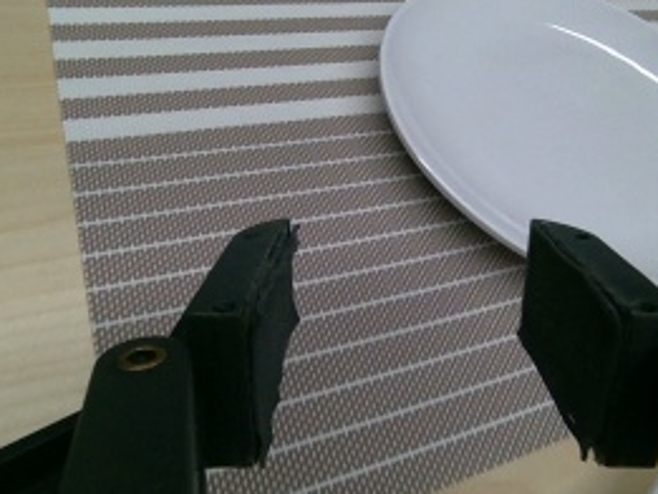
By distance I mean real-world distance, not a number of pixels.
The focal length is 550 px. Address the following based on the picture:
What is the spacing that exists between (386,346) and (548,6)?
23.1 cm

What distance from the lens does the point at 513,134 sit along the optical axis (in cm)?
24.9

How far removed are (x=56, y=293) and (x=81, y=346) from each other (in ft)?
0.07

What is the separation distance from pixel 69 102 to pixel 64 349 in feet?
0.33

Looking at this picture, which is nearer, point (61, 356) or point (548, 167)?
point (61, 356)

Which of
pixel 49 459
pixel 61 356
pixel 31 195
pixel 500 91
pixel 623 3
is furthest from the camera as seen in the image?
pixel 623 3

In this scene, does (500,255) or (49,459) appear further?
(500,255)

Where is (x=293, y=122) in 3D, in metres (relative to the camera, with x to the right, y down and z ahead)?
(-0.015, -0.053, 0.232)

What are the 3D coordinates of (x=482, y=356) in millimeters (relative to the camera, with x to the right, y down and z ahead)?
(54, 38, 189)

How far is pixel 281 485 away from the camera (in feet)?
0.52

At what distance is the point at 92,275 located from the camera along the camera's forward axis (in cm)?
18.1

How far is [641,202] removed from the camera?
0.791 feet

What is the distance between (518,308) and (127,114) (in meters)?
0.17

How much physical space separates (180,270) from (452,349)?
0.317ft

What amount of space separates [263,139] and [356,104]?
0.160 ft

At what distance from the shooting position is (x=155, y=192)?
202 millimetres

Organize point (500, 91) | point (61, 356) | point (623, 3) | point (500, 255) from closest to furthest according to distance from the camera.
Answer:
1. point (61, 356)
2. point (500, 255)
3. point (500, 91)
4. point (623, 3)

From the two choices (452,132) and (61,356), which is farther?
(452,132)

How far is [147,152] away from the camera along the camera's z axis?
0.21m

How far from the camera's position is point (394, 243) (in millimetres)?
208

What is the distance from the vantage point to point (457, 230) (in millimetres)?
216

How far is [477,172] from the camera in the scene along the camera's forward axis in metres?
0.23

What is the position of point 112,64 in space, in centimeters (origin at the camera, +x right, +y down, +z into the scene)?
(-9.0, -7.6, 23.1)
